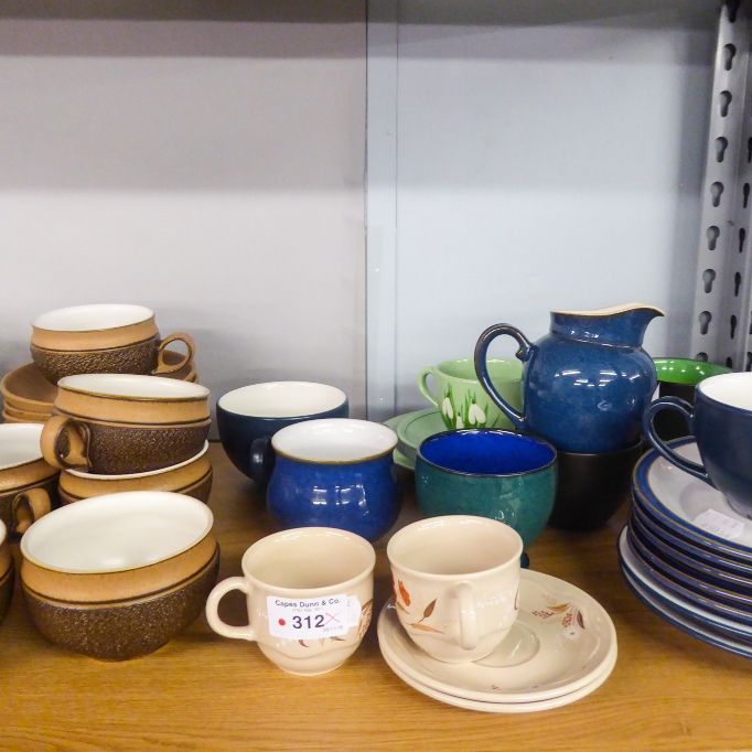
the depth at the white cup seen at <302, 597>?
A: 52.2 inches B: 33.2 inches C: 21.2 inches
C: 21.2 inches

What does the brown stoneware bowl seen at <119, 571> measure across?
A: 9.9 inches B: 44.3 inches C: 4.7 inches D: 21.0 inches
C: 4.7 inches

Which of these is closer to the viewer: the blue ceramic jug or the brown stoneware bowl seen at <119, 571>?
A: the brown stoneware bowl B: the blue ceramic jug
A: the brown stoneware bowl

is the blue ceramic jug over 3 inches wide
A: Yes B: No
A: Yes

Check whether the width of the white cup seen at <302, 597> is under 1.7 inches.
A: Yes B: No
B: No

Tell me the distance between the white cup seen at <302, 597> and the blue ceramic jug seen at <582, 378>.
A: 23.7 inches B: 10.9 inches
B: 10.9 inches

